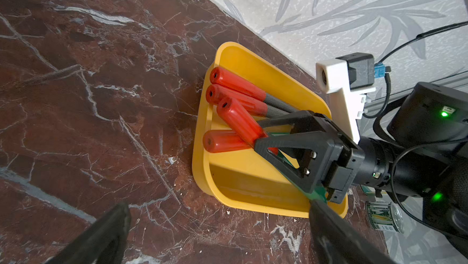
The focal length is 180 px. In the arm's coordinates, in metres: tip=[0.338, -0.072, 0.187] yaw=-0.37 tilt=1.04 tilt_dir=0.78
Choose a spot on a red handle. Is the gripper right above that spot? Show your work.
Red handle: at (219, 140)
Spot straight below the gripper: (139, 203)
Error right in the picture ~ 0.055 m
Error up in the picture ~ 0.062 m
Picture right, in the arm's axes = (cos(yaw), sin(yaw)) = (cos(-0.37), sin(-0.37)) = (0.932, -0.362)
Picture up, in the arm's axes = (-sin(yaw), cos(yaw)) = (0.362, 0.932)
Move = error right * picture right + error up * picture up = 0.055 * (0.932, -0.362) + 0.062 * (0.362, 0.932) = (0.074, 0.038) m
Goal = tip + move = (0.338, -0.072) + (0.074, 0.038) = (0.412, -0.034) m
Distance to move = sqrt(0.074**2 + 0.038**2) = 0.083 m
Lined up (within 0.02 m)? 0.083 >= 0.02, so no
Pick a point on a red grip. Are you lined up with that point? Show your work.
Red grip: at (224, 78)
Spot straight below the gripper: (139, 203)
Error right in the picture ~ 0.061 m
Error up in the picture ~ 0.143 m
Picture right, in the arm's axes = (cos(yaw), sin(yaw)) = (cos(-0.37), sin(-0.37)) = (0.932, -0.362)
Picture up, in the arm's axes = (-sin(yaw), cos(yaw)) = (0.362, 0.932)
Move = error right * picture right + error up * picture up = 0.061 * (0.932, -0.362) + 0.143 * (0.362, 0.932) = (0.109, 0.111) m
Goal = tip + move = (0.338, -0.072) + (0.109, 0.111) = (0.447, 0.039) m
Distance to move = sqrt(0.109**2 + 0.111**2) = 0.156 m
Lined up (within 0.02 m)? 0.156 >= 0.02, so no
